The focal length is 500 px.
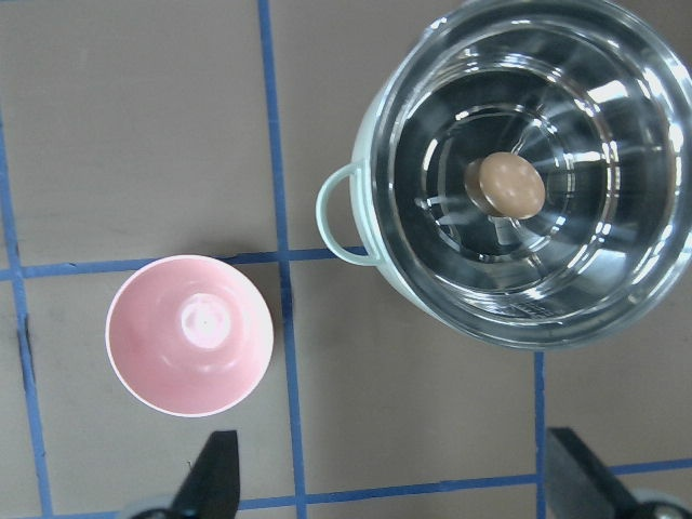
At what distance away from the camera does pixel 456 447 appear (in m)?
0.487

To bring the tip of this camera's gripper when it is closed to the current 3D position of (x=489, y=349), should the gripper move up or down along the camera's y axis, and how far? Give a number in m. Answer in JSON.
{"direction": "down", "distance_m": 0.029}

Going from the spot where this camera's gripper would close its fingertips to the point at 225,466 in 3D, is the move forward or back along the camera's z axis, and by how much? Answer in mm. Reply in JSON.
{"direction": "back", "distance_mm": 29}

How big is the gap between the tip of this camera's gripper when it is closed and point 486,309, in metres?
0.228

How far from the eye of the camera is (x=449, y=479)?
0.490m

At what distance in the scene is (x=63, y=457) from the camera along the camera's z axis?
0.465 meters

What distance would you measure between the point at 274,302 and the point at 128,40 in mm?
261

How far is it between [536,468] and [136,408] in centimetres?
39.0

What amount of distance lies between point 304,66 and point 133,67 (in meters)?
0.148

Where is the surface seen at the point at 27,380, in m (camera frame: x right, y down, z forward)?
(-0.296, 0.111, 0.456)

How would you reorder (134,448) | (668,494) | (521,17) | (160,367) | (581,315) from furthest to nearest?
1. (668,494)
2. (134,448)
3. (160,367)
4. (581,315)
5. (521,17)

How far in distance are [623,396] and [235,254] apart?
40.1 cm

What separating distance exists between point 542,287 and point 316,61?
10.86 inches

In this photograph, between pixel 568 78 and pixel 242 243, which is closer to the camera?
pixel 568 78

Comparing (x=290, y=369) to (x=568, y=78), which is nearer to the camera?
(x=568, y=78)

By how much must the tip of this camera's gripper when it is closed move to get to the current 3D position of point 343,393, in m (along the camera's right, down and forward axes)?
(-0.019, 0.069, 0.314)

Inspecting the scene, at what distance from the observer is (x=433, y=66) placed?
33.1 centimetres

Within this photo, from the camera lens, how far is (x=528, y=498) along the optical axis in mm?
497

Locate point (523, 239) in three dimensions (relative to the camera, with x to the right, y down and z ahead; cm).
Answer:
(14.7, -1.6, 42.4)

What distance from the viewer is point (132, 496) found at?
1.551 ft

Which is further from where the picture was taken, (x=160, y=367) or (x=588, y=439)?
(x=588, y=439)

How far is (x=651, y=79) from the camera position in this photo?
0.350 m

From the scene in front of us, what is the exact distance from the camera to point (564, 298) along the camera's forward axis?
39.1 centimetres

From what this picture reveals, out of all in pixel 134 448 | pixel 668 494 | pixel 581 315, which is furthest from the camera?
pixel 668 494

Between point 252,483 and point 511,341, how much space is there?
0.291 metres

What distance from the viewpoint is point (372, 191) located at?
0.330 meters

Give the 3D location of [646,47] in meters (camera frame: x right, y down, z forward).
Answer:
(0.201, -0.144, 0.338)
